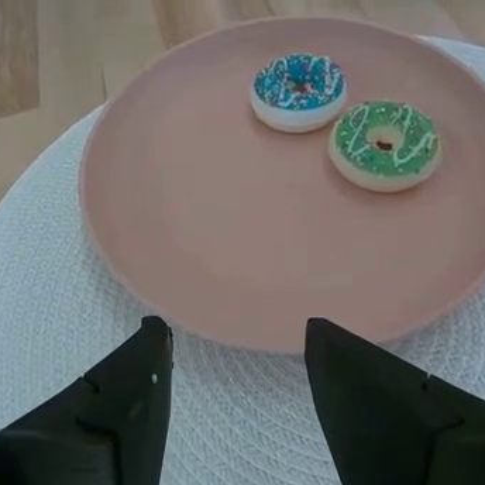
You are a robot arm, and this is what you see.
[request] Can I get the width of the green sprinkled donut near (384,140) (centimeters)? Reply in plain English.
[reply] The width across the green sprinkled donut near (384,140) works out to 4.9 cm.
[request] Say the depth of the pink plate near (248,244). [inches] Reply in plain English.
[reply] The depth of the pink plate near (248,244) is 8.3 in.
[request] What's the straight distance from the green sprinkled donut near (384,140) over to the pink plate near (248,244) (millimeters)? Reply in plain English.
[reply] Measured point to point, the green sprinkled donut near (384,140) and the pink plate near (248,244) are 81 mm apart.
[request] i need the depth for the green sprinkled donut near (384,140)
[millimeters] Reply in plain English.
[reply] Relative to the camera, the green sprinkled donut near (384,140) sits at a depth of 213 mm.
